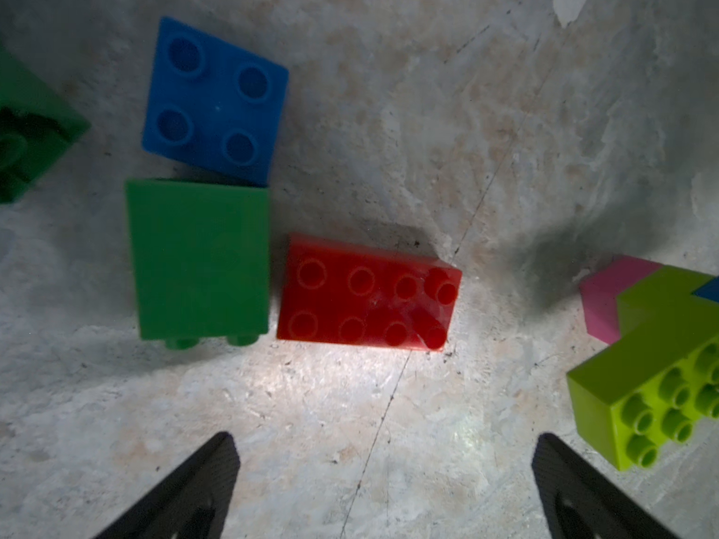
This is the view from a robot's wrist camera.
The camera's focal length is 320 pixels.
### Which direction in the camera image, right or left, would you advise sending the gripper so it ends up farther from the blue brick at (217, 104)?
Right.

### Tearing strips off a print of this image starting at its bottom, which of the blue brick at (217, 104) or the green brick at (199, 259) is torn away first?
The green brick.

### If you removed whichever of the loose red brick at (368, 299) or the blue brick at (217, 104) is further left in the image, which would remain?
The loose red brick.

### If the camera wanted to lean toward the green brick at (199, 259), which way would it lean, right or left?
Left.

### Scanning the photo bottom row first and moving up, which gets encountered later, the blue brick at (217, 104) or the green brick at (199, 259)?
The blue brick.

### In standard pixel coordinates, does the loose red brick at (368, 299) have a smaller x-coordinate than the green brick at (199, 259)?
No.

